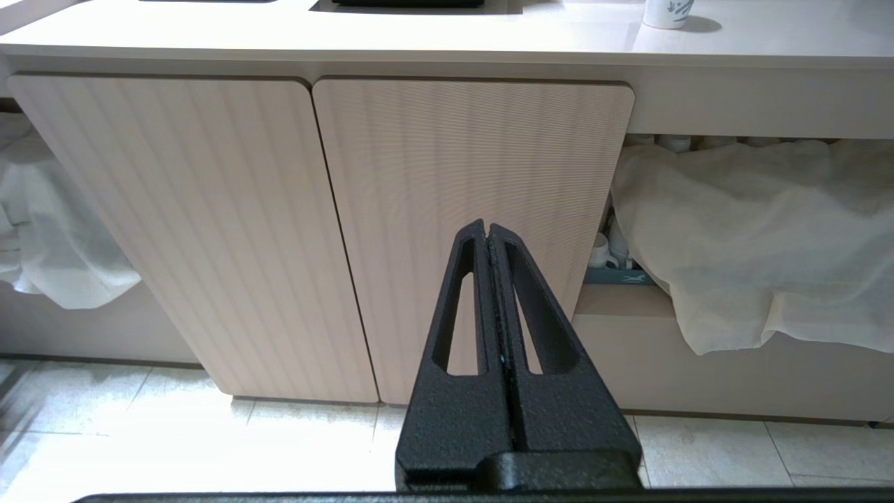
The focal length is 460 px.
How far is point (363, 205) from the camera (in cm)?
70.9
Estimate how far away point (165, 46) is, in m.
0.562
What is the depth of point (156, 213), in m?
0.753
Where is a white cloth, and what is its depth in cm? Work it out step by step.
Location: (758, 224)
Endpoints: (752, 148), (755, 346)
Size in the image = sqrt((755 - 752)^2 + (346 - 148)^2) = 198 px
Real size: about 38.8 cm
Depth = focal length * real size / size in the image = 460 * 38.8 / 198 = 90.1 cm
